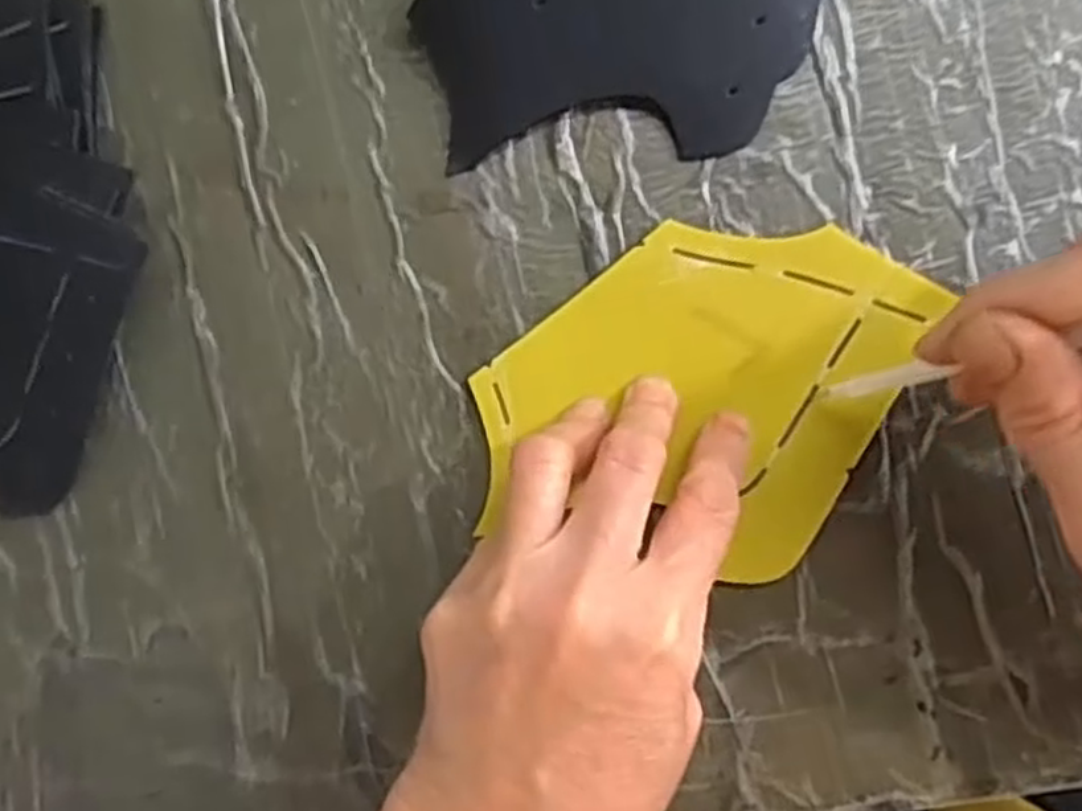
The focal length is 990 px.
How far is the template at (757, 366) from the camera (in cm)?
30.3
